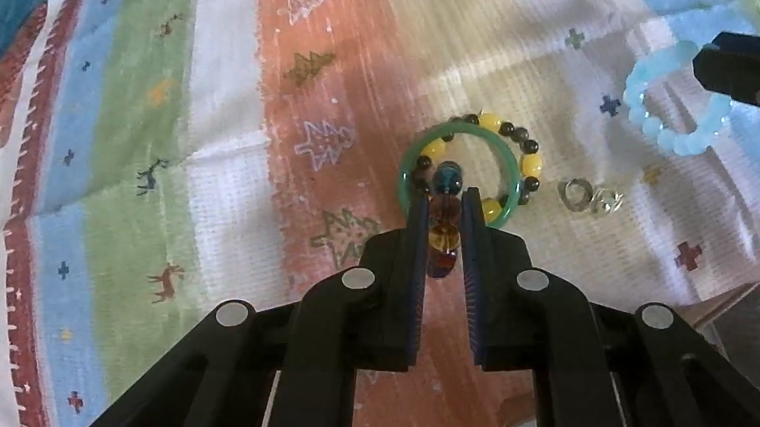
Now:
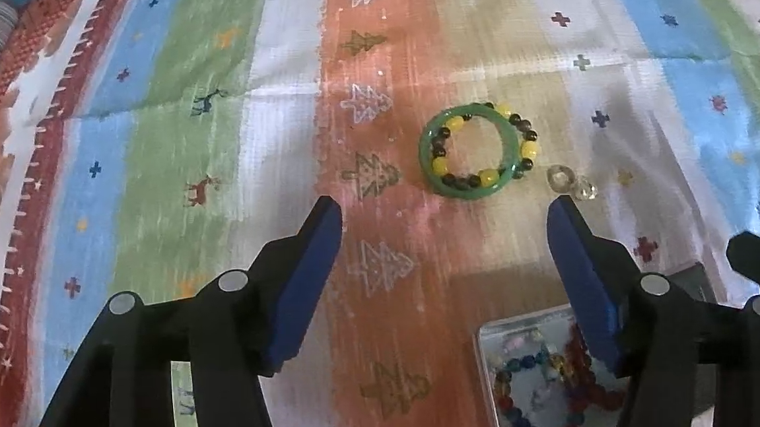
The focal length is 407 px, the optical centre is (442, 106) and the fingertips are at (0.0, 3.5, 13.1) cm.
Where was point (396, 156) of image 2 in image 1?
[372, 205]
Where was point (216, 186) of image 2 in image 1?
[181, 275]
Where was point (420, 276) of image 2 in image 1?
[429, 348]
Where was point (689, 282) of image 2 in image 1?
[750, 305]
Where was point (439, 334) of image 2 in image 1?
[463, 409]
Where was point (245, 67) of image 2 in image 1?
[183, 126]
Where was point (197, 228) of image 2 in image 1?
[172, 327]
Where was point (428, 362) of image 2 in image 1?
out of view
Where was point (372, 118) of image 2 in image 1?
[335, 161]
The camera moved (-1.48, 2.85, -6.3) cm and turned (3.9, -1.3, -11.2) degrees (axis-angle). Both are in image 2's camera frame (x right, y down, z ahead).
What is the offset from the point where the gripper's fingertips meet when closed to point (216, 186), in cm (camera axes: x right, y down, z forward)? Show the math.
Match in image 1: (181, 275)
Lens distortion: too large to triangulate
Estimated depth ≈ 26.3 cm
Right of the camera ≈ -16.6 cm
Down from the camera ≈ 5.9 cm
Offset = (right, down, depth) − fingertips = (-16.6, 5.9, 26.3) − (0.0, 3.5, 13.1) = (-16.6, 2.4, 13.2) cm
Between the fingers? no
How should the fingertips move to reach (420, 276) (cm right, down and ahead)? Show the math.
Match in image 1: (429, 348)
Lens distortion: too large to triangulate
Estimated depth ≈ 23.7 cm
Right of the camera ≈ -1.3 cm
Down from the camera ≈ 10.6 cm
Offset = (right, down, depth) − fingertips = (-1.3, 10.6, 23.7) − (0.0, 3.5, 13.1) = (-1.3, 7.1, 10.6) cm
Between the fingers? no
